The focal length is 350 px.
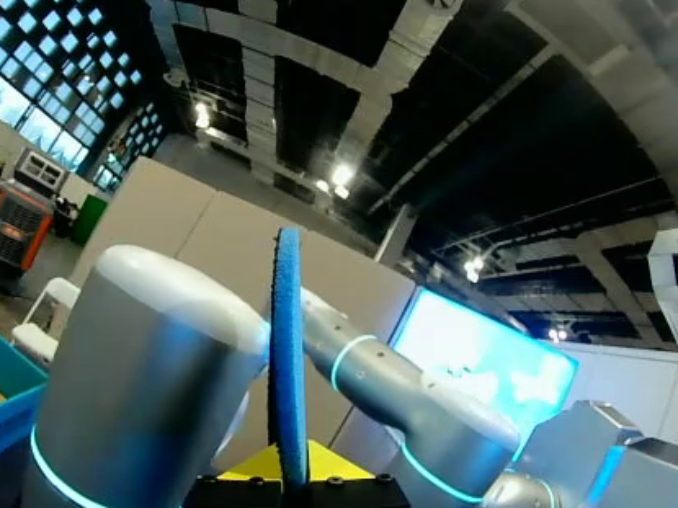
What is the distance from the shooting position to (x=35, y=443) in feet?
0.313

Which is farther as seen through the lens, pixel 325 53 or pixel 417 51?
pixel 325 53

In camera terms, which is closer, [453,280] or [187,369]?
[187,369]

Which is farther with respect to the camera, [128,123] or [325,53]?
[128,123]

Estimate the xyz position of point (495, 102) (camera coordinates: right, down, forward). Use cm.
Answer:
(232.1, -229.6, 437.2)

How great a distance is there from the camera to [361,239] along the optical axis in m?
8.053

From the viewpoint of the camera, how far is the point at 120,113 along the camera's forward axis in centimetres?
704.4

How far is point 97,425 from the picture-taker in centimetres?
9.6

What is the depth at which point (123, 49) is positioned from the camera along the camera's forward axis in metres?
6.016

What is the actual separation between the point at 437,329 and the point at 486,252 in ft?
19.325

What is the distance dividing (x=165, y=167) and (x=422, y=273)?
261.02 inches

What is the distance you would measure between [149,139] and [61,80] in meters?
3.003

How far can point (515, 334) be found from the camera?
66.11 inches

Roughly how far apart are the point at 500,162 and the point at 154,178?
5.167m

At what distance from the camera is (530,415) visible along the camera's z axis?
1.462m

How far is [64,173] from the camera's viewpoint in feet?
8.853

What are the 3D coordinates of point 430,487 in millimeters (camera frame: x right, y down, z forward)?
(103, 234, 288)

